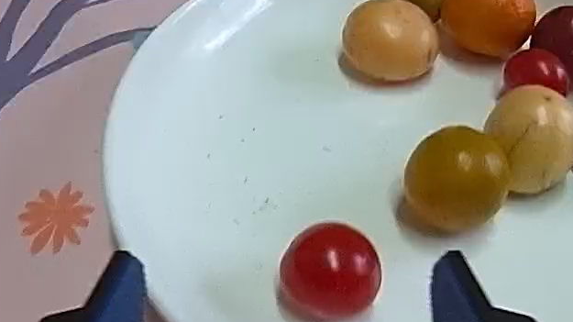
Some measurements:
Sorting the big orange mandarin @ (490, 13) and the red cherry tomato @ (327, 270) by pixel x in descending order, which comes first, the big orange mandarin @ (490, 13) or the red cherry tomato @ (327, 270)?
the big orange mandarin
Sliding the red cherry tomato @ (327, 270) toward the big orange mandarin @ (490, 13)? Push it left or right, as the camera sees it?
right
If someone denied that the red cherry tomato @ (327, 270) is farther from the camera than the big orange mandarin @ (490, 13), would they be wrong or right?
right
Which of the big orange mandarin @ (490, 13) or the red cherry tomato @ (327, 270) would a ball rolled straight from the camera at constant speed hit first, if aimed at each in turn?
the red cherry tomato
